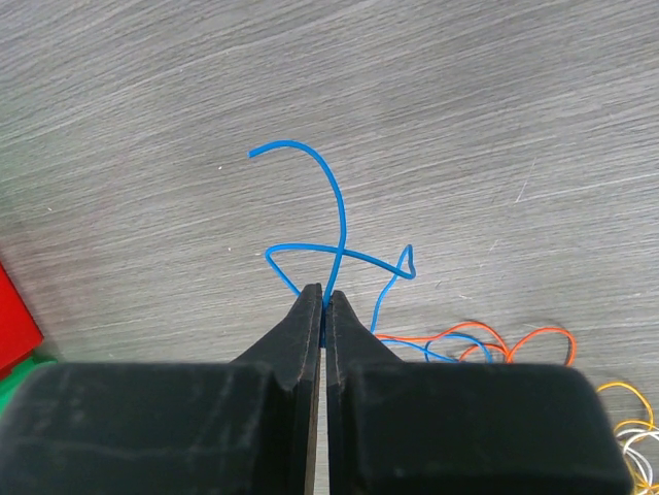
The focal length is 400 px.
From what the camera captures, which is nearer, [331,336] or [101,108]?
[331,336]

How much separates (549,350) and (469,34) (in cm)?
19.9

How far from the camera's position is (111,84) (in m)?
0.267

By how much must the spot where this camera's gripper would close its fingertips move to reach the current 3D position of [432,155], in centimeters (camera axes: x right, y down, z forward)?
(6.3, -7.2, 8.8)

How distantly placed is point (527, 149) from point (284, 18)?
0.516 feet

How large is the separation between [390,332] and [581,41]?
0.202 meters

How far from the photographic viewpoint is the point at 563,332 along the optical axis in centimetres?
25.0

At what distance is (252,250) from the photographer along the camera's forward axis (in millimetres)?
286

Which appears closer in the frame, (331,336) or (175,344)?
(331,336)

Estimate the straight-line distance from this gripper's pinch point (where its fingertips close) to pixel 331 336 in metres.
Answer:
0.053

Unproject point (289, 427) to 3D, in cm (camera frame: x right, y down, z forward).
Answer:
(-0.5, 2.4, 5.3)

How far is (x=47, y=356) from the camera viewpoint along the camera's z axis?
37.0 cm

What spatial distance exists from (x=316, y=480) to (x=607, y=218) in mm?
302

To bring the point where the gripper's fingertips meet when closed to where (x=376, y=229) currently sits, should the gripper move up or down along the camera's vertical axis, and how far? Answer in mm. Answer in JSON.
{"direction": "up", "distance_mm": 29}

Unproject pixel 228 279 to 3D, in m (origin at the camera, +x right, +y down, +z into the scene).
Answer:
(-0.076, 0.024, 0.299)

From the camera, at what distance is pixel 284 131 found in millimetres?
252

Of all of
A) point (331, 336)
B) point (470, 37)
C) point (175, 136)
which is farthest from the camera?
point (175, 136)

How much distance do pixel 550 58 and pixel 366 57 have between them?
0.097 metres

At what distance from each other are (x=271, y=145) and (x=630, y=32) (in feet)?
0.657

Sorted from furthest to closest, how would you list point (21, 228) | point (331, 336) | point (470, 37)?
point (21, 228)
point (470, 37)
point (331, 336)

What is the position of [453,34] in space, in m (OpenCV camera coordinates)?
(0.066, -0.114, 0.215)

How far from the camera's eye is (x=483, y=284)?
10.13 inches

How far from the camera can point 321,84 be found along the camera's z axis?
0.238 m

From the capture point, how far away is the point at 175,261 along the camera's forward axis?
0.303m

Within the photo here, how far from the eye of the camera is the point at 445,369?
3.5cm

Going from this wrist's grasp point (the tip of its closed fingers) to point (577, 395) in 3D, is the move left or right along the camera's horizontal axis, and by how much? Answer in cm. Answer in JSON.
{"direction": "right", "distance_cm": 2.3}
